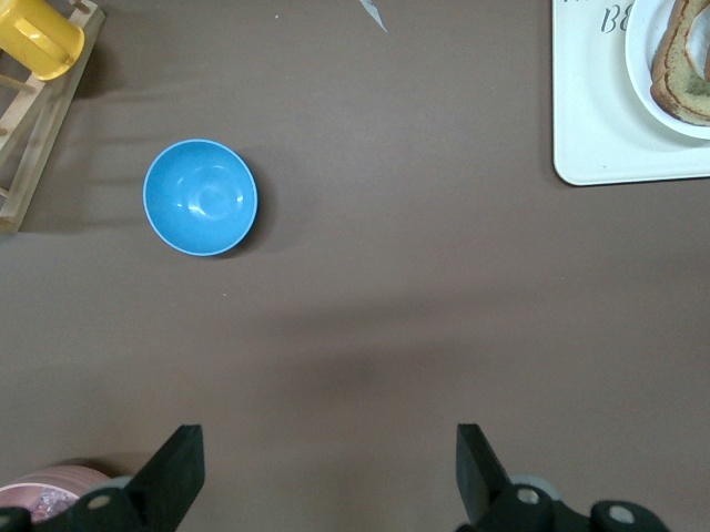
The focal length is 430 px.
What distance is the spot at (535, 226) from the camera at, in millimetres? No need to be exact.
545
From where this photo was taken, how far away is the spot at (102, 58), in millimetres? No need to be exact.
530
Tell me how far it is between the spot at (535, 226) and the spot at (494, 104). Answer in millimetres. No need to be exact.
160
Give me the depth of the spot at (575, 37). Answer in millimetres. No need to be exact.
513
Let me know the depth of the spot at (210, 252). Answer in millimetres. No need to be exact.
513
